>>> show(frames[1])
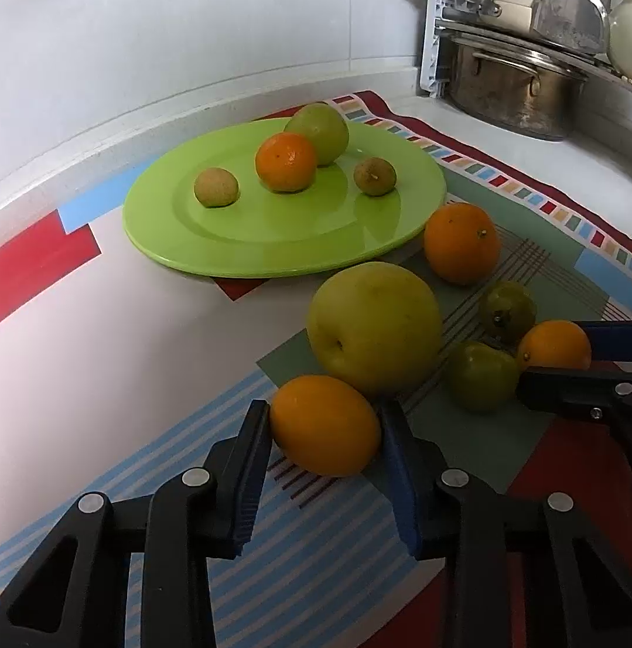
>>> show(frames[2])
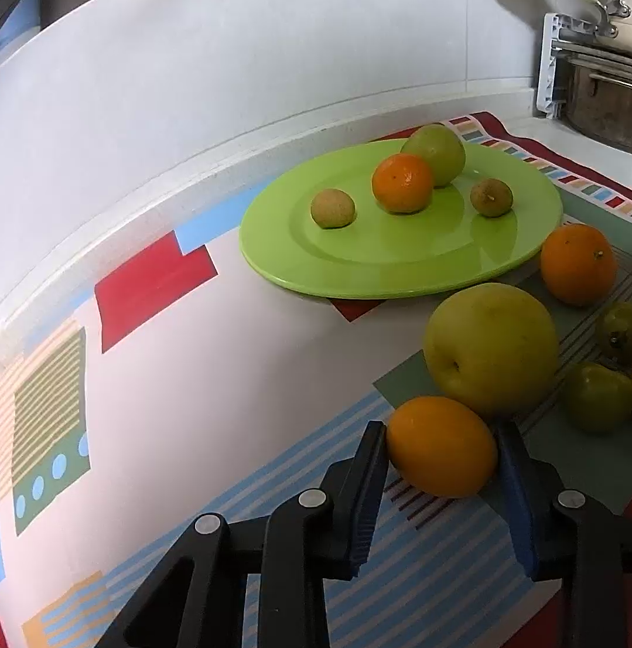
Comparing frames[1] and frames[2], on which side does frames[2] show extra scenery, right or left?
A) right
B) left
B)
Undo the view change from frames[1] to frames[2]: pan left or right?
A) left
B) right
B)
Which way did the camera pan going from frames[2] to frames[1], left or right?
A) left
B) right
B)
